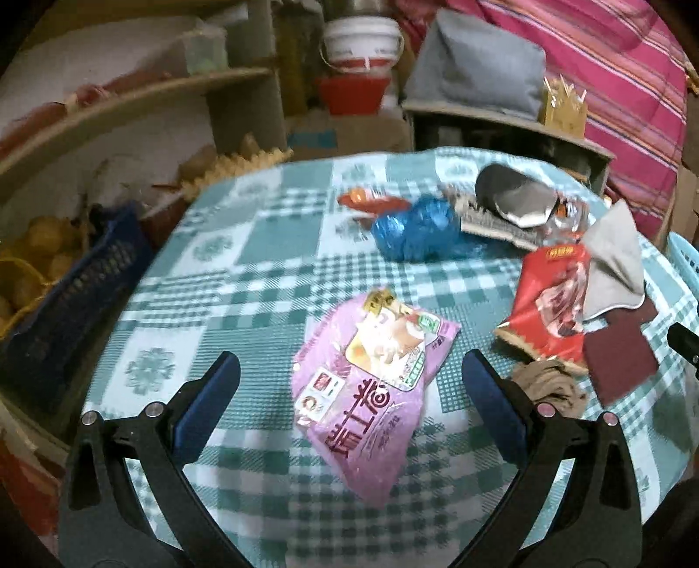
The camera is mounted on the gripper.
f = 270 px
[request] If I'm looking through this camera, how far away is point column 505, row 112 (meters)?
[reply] About 0.648 m.
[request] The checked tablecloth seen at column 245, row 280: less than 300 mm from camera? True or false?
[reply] True.
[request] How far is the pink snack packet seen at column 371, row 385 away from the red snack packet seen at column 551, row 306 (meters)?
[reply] About 0.118 m.
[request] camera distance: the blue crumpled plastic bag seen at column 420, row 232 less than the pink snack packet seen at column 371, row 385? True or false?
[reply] False.
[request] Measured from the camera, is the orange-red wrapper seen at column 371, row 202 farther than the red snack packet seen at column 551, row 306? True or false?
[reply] True.
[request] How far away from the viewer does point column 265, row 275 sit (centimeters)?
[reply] About 22.4 cm.
